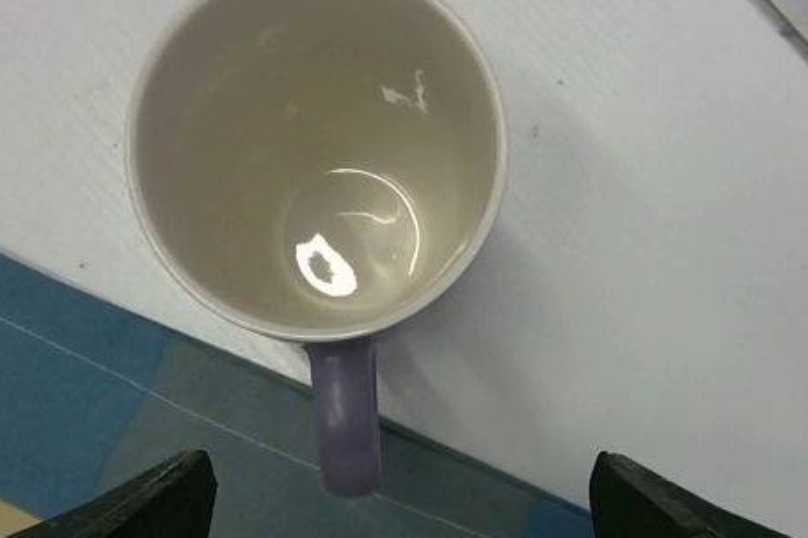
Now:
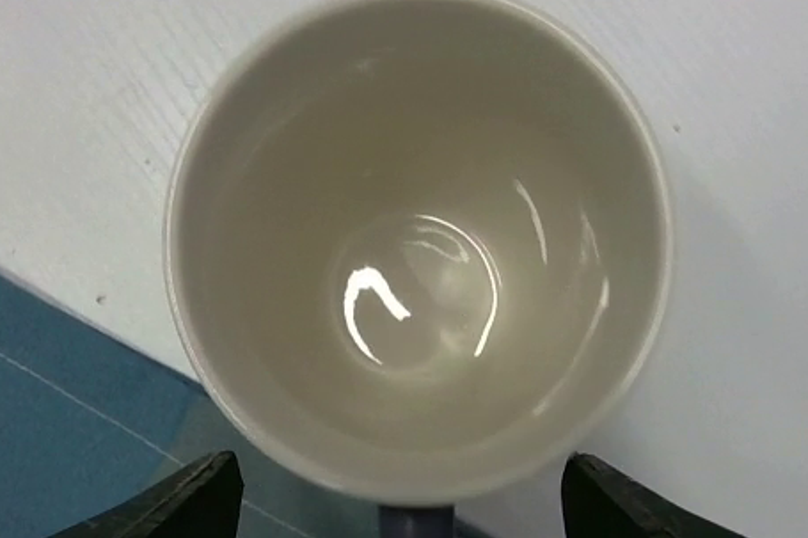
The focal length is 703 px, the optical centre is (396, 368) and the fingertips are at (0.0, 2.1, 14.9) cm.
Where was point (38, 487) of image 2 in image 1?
[39, 429]
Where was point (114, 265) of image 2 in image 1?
[93, 236]
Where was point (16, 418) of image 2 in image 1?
[17, 371]
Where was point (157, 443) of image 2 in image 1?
[139, 382]
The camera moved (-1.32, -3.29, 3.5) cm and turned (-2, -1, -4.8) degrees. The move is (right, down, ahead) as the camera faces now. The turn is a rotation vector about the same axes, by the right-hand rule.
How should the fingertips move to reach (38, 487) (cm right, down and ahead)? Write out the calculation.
In image 1: (39, 429)
Lens distortion: small
Corrected for the turn = (39, 429) rotated by (2, 1, 4.8) degrees = (52, 375)
Disparity in y = 375 - 487 = -112 px
Pixels from centre = 375 - 368 = 7 px
Depth = (focal length * move down - pixels from centre * move ahead) / disparity = (703 * (-3.29) - 7 * 3.5) / (-112) = (-2312.87 - 24.5) / (-112) = -2337.37 / (-112) = 20.9 cm
Right of the camera = (x - centre x) * depth / focal length = (38 - 396) * 20.9 / 703 = -10.6 cm
Down from the camera = (y - centre y) * depth / focal length = (487 - 368) * 20.9 / 703 = 3.5 cm
Offset = (right, down, depth) - fingertips = (-10.6, 3.5, 20.9) - (0.0, 2.1, 14.9) = (-10.6, 1.4, 6.0) cm
Between the fingers? no
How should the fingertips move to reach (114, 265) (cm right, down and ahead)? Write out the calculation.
In image 1: (93, 236)
Lens distortion: small
Corrected for the turn = (93, 236) rotated by (2, 1, 4.8) degrees = (118, 187)
Disparity in y = 187 - 265 = -78 px
Pixels from centre = 187 - 368 = -181 px
Depth = (focal length * move down - pixels from centre * move ahead) / disparity = (703 * (-3.29) - (-181) * 3.5) / (-78) = (-2312.87 - (-633.5)) / (-78) = -1679.37 / (-78) = 21.5 cm
Right of the camera = (x - centre x) * depth / focal length = (114 - 396) * 21.5 / 703 = -8.6 cm
Down from the camera = (y - centre y) * depth / focal length = (265 - 368) * 21.5 / 703 = -3.2 cm
Offset = (right, down, depth) - fingertips = (-8.6, -3.2, 21.5) - (0.0, 2.1, 14.9) = (-8.6, -5.3, 6.6) cm
Between the fingers? no
